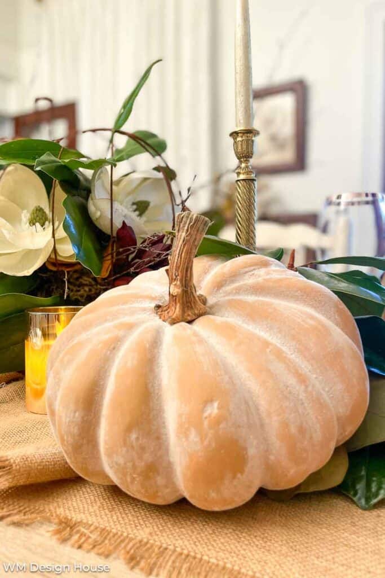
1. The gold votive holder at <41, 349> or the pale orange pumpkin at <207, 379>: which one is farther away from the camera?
the gold votive holder
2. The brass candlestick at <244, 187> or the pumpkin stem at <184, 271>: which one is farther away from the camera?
the brass candlestick
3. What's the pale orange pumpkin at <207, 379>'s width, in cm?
about 24.2 cm
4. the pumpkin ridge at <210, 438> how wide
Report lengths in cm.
about 6.2 cm
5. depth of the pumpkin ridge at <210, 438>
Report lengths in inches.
about 21.0 in
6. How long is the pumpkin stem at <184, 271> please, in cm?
about 8.9 cm
